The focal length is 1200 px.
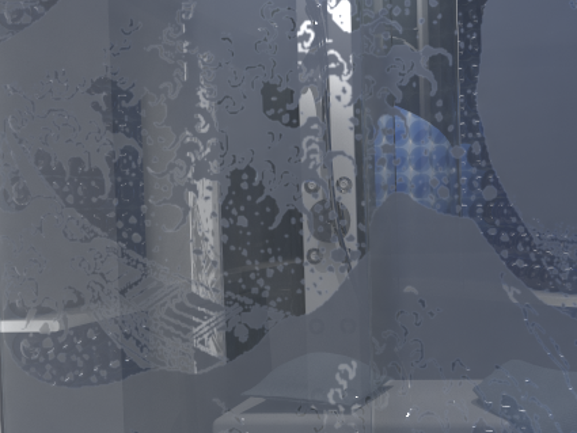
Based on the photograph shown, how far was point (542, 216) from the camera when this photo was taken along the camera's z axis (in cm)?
297

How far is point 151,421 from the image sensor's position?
10.6 ft

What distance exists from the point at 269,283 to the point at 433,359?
47 cm

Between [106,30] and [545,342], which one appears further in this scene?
[106,30]

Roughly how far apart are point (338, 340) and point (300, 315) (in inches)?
4.7

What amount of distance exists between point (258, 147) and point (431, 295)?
592mm

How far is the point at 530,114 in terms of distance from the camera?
297 cm

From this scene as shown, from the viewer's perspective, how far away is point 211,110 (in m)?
3.18

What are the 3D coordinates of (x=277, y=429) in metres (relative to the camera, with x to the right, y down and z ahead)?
(-0.03, 0.56, 3.16)

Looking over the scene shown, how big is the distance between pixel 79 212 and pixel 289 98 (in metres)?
0.65

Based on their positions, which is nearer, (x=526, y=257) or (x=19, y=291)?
(x=526, y=257)

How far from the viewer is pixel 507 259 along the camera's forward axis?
299cm

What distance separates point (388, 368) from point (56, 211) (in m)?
0.99

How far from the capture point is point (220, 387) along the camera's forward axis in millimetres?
3193

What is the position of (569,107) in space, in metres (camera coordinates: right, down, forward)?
(0.70, -0.27, 2.95)

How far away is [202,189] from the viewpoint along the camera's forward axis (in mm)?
3192

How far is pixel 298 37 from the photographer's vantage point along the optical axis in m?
3.13

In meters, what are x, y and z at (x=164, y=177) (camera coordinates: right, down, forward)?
(-0.32, -0.10, 3.22)

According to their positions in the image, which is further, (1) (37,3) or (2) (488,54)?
(1) (37,3)

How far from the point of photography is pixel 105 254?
10.7ft

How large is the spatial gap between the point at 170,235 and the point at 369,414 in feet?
2.32
